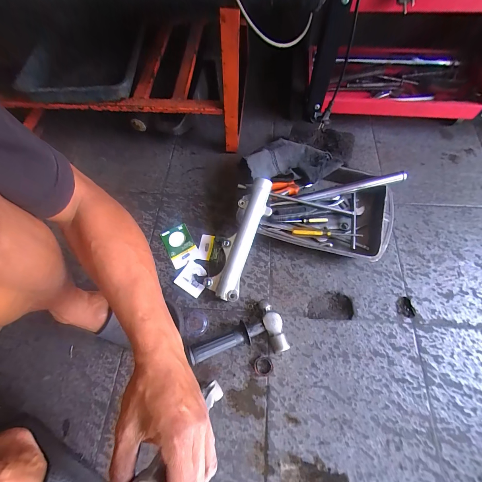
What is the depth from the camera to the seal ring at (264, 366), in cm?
49.1
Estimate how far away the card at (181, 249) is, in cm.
61.5
